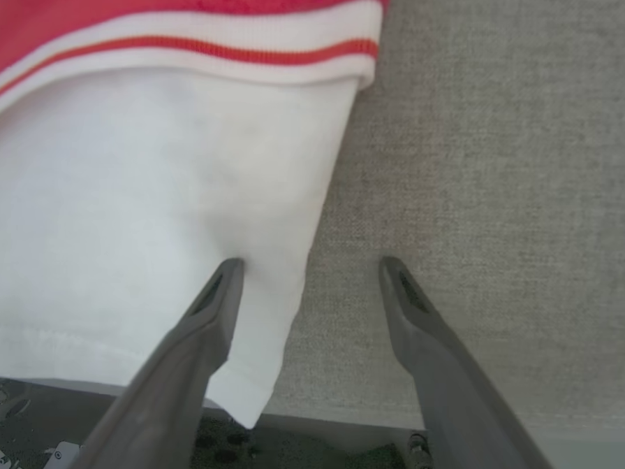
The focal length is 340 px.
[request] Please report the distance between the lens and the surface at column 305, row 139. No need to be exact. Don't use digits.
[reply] Nine centimetres.
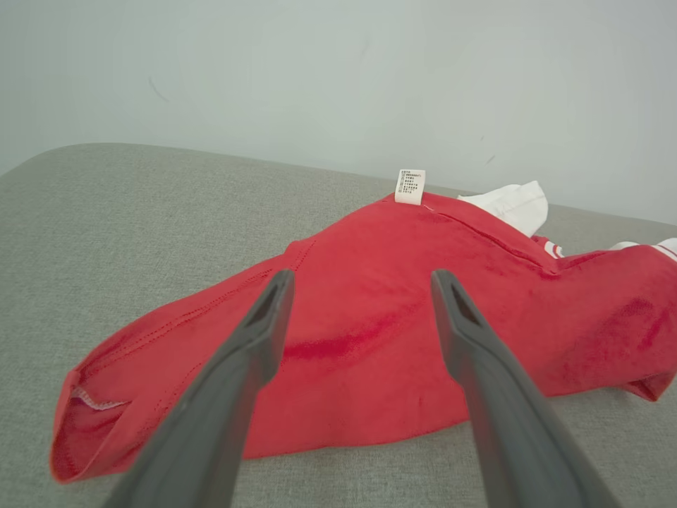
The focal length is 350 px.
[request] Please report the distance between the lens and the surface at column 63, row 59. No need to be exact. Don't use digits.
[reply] Fifty-two centimetres.
